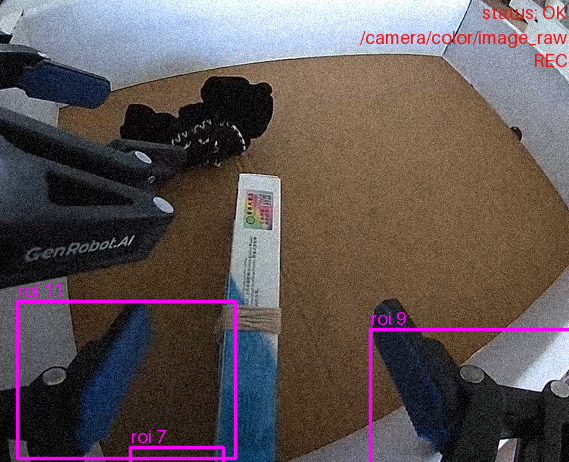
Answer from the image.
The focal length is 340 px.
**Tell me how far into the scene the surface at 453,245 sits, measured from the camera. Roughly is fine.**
21cm.

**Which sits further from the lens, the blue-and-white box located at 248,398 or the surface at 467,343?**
The surface at 467,343.

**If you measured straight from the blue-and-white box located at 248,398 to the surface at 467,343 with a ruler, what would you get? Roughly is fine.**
14cm.

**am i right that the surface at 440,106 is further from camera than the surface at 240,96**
Yes.

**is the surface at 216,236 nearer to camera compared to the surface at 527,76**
Yes.

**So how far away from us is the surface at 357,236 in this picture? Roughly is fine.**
20cm.

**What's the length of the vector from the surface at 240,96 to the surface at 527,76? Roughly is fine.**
30cm.

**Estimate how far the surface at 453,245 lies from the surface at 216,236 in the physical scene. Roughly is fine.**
15cm.

